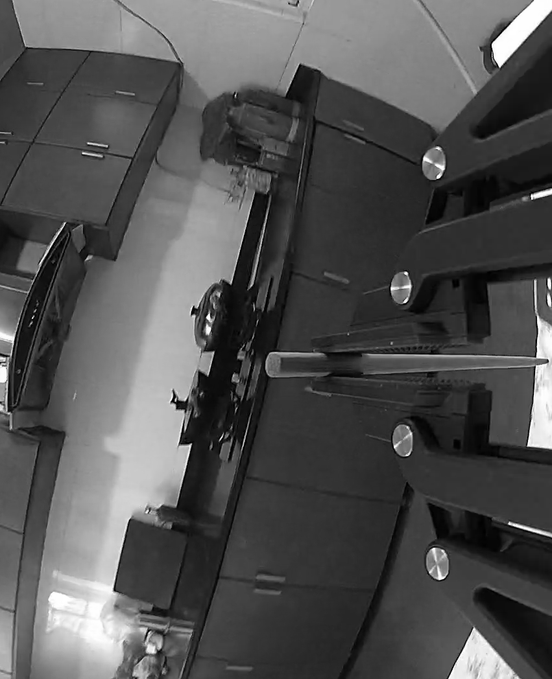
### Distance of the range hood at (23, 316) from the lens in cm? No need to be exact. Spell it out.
one hundred twenty-eight centimetres

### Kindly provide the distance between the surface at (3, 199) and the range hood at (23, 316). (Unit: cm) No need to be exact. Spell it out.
sixty-three centimetres

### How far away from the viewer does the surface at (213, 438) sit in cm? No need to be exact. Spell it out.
one hundred sixty-seven centimetres

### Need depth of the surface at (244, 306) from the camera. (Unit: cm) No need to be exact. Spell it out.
one hundred seventy-three centimetres

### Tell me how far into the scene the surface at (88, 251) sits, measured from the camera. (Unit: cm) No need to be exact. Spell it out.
one hundred seventy-eight centimetres

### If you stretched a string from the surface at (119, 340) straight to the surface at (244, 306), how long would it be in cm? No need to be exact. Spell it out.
sixty-four centimetres

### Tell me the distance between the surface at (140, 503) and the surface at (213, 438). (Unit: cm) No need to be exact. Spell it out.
fifty-one centimetres

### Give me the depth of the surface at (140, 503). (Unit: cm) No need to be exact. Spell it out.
one hundred seventy-one centimetres

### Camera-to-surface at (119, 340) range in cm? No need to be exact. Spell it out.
one hundred eighty-two centimetres

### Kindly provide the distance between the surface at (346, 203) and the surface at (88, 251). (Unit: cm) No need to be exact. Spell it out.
one hundred twenty-three centimetres

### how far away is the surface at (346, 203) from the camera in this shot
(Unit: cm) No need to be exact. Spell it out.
one hundred sixty-two centimetres

